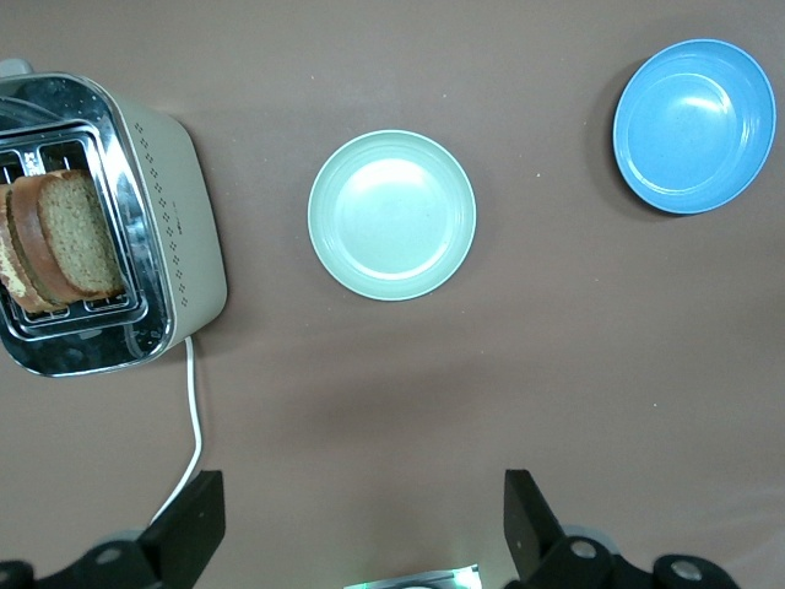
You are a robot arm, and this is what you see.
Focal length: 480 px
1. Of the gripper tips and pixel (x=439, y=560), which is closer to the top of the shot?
The gripper tips are closer to the top edge than pixel (x=439, y=560).
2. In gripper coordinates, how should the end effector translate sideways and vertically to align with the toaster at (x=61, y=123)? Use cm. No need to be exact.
Shift 26cm left and 18cm up.
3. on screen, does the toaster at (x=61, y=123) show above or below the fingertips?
In the photo, the toaster at (x=61, y=123) is above the fingertips.
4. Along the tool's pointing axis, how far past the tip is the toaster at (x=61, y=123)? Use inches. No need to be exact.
That'd be 9in.
